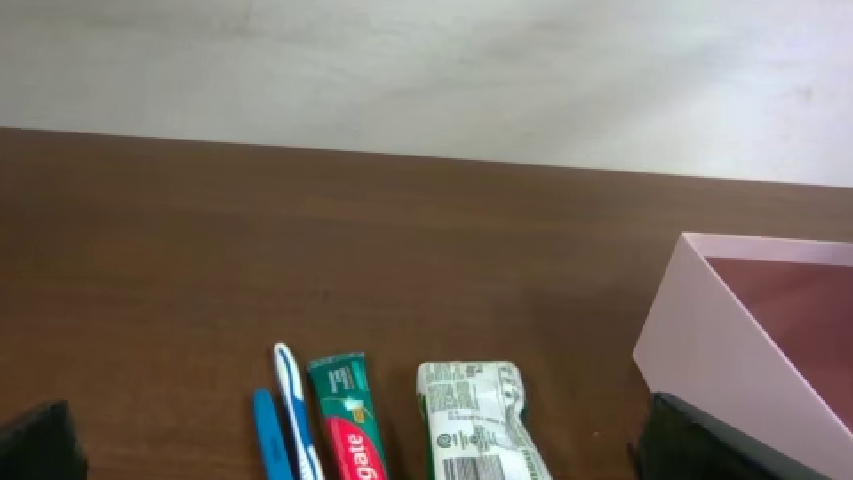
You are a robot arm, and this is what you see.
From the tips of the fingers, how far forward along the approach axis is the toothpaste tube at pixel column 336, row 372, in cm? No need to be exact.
19 centimeters
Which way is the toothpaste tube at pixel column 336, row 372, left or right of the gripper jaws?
left
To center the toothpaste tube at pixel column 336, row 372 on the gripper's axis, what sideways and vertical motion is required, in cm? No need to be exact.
left: 2 centimeters, then down: 15 centimeters
